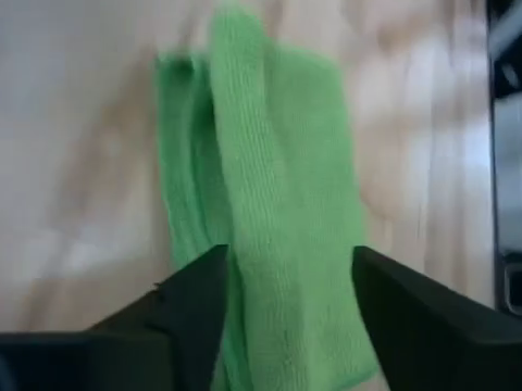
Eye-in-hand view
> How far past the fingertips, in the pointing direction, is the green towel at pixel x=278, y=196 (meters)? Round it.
Still 0.02 m.
